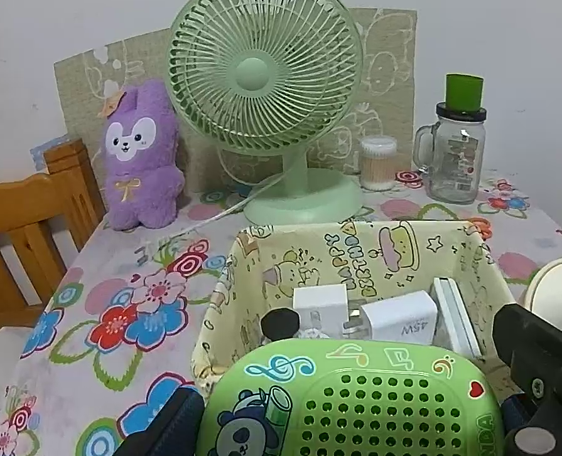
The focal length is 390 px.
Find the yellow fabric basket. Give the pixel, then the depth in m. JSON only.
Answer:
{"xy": [233, 300], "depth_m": 0.267}

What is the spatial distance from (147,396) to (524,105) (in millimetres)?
735

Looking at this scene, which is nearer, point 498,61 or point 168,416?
point 168,416

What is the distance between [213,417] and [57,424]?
28.0cm

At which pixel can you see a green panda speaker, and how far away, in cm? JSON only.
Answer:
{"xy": [351, 450], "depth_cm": 9.1}

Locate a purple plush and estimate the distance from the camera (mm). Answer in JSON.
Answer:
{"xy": [137, 155], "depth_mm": 529}

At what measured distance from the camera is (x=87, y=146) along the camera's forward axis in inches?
24.03

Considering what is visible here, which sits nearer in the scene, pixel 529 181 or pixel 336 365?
pixel 336 365

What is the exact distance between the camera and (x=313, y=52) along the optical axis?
35.6 cm

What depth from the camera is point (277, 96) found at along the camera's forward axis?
0.380 m

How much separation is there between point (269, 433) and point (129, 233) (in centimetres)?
52.6

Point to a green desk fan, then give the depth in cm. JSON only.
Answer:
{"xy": [267, 67], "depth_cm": 36.1}

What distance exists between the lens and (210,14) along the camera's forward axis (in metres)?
0.352

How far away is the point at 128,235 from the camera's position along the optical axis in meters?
0.559

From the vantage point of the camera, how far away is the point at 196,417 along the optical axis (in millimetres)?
102

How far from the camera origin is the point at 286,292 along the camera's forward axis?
339mm

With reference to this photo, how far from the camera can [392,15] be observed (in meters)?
0.527

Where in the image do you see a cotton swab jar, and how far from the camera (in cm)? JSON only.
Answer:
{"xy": [377, 160], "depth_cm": 56.1}

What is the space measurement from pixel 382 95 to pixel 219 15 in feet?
1.091

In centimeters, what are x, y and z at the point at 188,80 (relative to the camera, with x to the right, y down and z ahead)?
(-10.6, -16.3, 39.5)

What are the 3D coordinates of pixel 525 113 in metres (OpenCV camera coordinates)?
(0.439, -0.233, 0.595)

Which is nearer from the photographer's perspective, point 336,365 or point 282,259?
point 336,365
